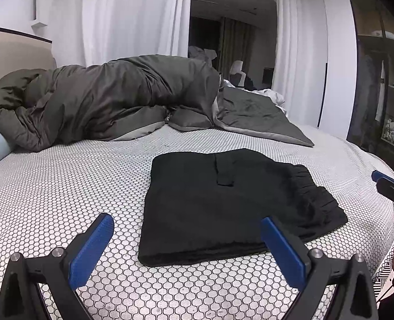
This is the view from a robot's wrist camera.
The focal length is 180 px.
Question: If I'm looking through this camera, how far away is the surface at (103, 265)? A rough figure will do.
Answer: ~163 mm.

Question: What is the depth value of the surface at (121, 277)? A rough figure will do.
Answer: ~156 mm.

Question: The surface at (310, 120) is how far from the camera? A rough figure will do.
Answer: ~2329 mm.

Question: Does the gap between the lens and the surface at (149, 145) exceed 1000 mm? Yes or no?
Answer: No.

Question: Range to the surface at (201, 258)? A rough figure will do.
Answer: ~195 mm.

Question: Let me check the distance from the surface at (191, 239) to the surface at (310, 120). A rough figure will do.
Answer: ~2863 mm.

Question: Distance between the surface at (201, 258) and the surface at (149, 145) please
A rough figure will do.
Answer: ~452 mm.

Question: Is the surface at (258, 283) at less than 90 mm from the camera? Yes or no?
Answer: No.

